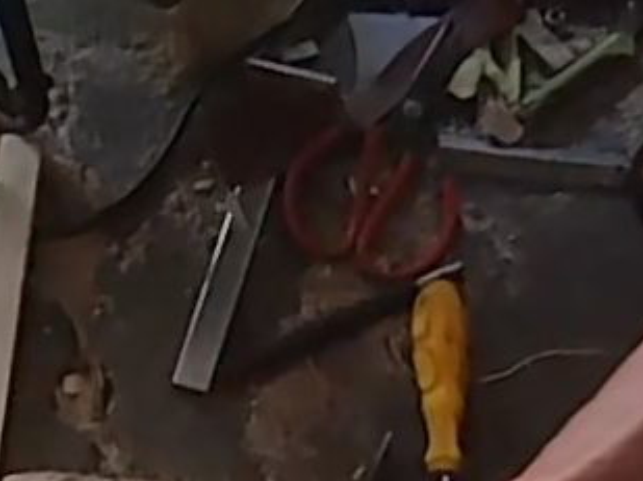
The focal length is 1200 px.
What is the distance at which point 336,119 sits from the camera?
71.0 cm

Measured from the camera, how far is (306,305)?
0.667 meters

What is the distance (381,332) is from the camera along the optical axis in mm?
659

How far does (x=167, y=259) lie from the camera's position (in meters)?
0.680

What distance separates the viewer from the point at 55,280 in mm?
664

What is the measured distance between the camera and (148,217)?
688mm

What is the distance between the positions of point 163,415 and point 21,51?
0.670ft

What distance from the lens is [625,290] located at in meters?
0.677

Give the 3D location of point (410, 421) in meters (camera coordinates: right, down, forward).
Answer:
(0.047, 0.095, 0.636)

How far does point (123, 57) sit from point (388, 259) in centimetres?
21.0

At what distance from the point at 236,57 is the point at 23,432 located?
0.269 meters

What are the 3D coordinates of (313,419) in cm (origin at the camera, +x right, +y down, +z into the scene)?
(-0.5, 9.5, 63.7)

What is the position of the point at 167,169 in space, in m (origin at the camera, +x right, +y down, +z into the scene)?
(-0.091, -0.042, 0.702)

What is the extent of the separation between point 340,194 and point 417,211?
4.5cm

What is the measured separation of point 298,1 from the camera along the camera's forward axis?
0.769m

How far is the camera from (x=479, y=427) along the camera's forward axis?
2.080 ft

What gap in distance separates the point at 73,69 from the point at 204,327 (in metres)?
0.193
